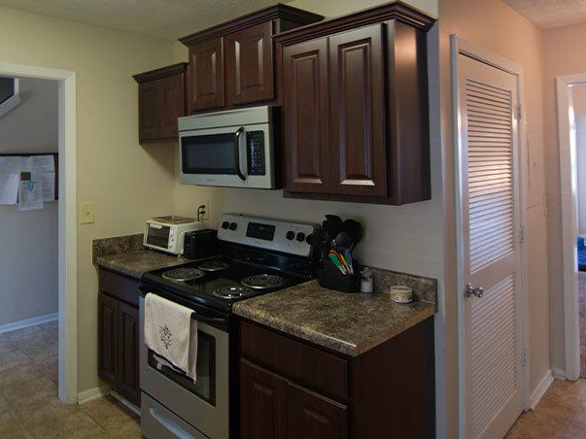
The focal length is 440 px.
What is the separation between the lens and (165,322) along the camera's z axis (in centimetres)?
213

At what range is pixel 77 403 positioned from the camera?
2832mm

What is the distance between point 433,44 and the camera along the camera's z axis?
1.78m

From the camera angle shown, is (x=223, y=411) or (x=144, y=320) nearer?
(x=223, y=411)

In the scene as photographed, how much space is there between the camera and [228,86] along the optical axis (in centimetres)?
228

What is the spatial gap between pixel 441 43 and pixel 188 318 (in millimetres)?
1602

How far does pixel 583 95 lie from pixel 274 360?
6481 millimetres

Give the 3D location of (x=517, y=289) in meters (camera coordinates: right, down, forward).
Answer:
(1.26, 0.40, 2.41)

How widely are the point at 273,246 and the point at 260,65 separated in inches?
36.5

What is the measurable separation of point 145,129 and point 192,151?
667 mm

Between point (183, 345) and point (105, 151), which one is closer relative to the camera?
point (183, 345)

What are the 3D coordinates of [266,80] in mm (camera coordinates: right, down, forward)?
(-121, -658, 2083)

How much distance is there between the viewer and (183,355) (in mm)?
2008

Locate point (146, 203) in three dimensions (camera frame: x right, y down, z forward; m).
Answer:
(-1.03, -0.11, 3.15)

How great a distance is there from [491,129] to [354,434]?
5.17ft

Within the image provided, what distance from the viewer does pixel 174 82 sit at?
9.05 feet

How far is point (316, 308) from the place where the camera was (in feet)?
5.75

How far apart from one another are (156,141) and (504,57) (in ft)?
7.05

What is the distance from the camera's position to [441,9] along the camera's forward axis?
5.84 feet

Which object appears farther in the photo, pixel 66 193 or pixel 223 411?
pixel 66 193

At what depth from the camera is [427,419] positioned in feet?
5.96

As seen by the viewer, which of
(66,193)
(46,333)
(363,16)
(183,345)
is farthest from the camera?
(46,333)

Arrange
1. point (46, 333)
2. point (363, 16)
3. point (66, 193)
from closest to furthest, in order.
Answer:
1. point (363, 16)
2. point (66, 193)
3. point (46, 333)
